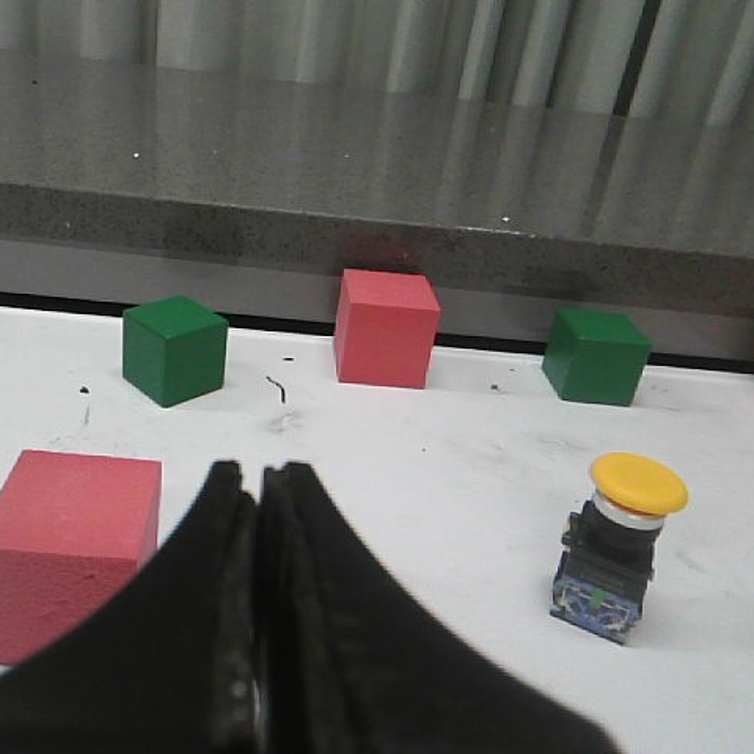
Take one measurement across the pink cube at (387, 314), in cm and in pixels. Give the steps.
Physical size ≈ 7.8 cm
Edges: (381, 383), (392, 274)
Size in the image = sqrt((392 - 381)^2 + (383 - 274)^2) = 110 px
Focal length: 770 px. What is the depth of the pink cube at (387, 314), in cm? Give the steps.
Distance from the camera = focal length * physical size / size in the image = 770 * 7.8 / 110 = 54.6 cm
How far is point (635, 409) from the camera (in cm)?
53.0
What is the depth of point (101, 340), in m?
0.54
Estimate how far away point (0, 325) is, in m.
0.55
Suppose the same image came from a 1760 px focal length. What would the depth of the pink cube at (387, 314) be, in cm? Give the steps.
Distance from the camera = focal length * physical size / size in the image = 1760 * 7.8 / 110 = 124.8 cm
